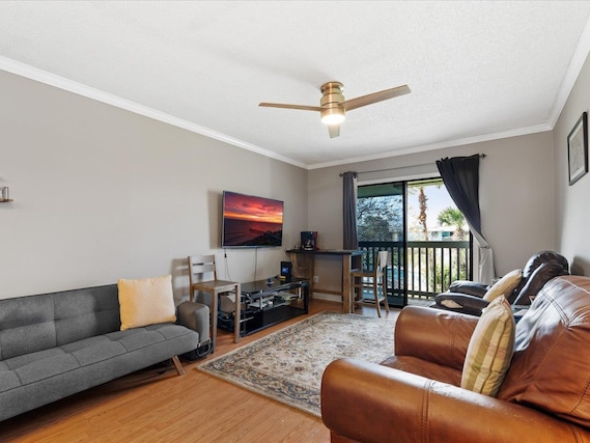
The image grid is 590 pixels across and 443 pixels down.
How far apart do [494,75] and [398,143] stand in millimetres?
1929

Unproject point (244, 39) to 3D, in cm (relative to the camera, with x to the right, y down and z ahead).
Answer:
(-35, -124, 205)

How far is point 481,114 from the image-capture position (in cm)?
340

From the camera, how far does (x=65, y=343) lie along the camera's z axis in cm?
229

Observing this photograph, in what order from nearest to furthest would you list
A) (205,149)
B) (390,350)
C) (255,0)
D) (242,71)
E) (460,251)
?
(255,0) < (242,71) < (390,350) < (205,149) < (460,251)

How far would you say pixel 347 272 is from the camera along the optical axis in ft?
15.0

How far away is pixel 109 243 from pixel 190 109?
5.20 ft

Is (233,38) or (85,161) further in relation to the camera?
(85,161)

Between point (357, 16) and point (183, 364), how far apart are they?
120 inches

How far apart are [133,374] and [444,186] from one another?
473cm

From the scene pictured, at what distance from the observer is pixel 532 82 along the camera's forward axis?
8.77 ft

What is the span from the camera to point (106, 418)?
1.94 metres

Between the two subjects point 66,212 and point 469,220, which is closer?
point 66,212

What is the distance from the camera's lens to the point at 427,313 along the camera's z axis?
1.84 m

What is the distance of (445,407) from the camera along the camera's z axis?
93 cm

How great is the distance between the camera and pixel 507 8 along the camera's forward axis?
70.5 inches

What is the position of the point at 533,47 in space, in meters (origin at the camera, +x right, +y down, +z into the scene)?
(1.69, -1.23, 2.15)

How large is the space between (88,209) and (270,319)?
2.49 m

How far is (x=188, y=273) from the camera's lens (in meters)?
3.54

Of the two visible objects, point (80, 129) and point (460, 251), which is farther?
point (460, 251)

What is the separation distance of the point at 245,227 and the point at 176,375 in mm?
2124

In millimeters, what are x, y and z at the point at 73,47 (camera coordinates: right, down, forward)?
(-1595, -1250, 2148)

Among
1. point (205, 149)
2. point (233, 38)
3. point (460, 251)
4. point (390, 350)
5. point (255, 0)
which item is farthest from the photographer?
point (460, 251)
